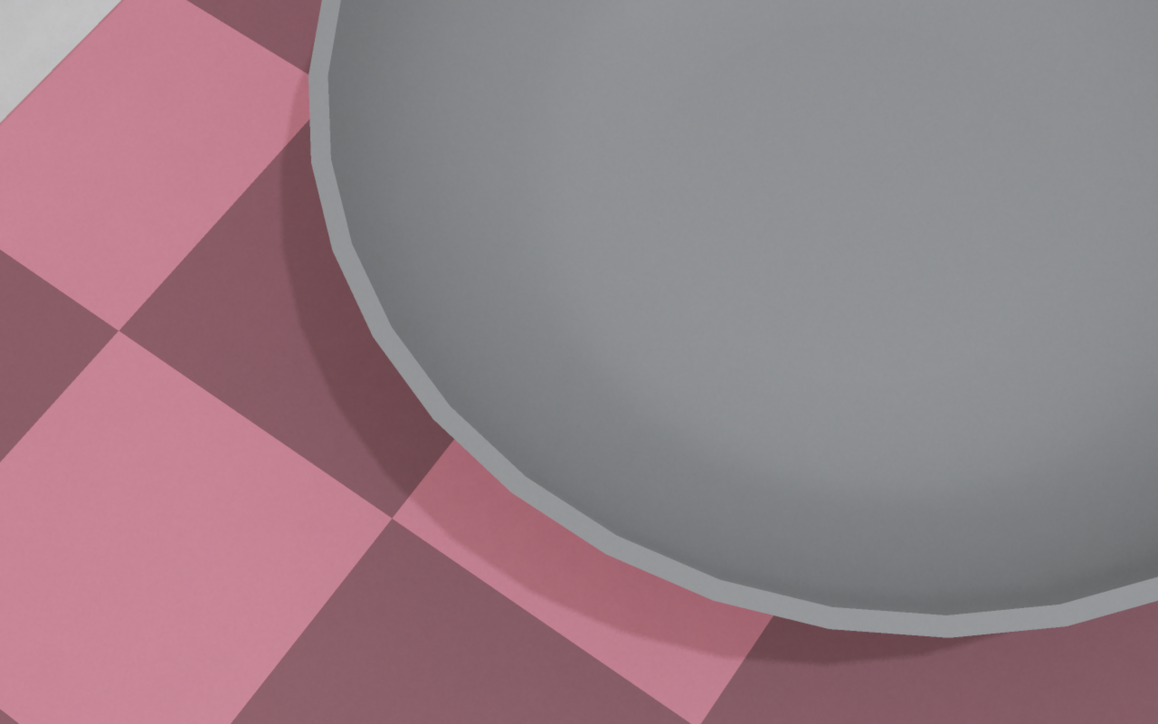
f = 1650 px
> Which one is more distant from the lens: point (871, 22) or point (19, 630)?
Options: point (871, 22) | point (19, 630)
point (871, 22)
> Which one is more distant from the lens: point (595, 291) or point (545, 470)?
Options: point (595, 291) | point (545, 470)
point (595, 291)
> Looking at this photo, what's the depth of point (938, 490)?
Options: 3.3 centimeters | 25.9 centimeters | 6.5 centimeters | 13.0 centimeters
25.9 centimeters
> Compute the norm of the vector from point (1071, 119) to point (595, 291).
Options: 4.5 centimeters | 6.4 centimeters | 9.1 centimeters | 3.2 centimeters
9.1 centimeters
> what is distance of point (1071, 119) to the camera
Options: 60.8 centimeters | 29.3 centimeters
29.3 centimeters
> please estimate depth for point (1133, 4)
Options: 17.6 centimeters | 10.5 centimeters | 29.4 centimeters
29.4 centimeters
